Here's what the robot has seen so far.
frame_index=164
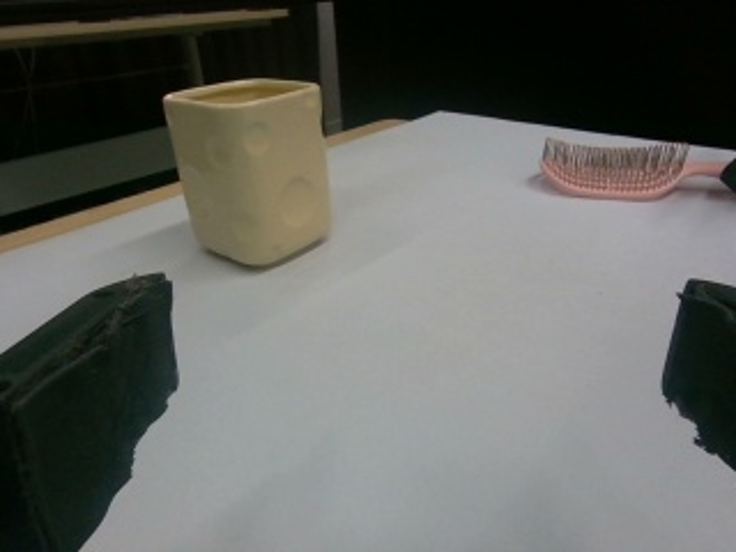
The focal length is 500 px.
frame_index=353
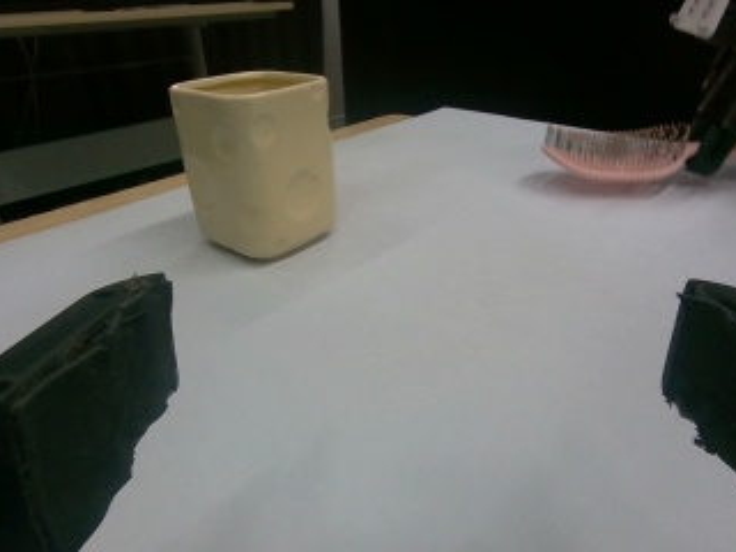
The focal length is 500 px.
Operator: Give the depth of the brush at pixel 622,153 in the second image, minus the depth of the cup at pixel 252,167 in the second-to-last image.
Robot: 13.5 centimetres
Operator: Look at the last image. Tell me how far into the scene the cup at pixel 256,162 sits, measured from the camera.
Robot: 29.9 centimetres
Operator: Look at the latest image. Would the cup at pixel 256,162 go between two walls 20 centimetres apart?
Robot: Yes
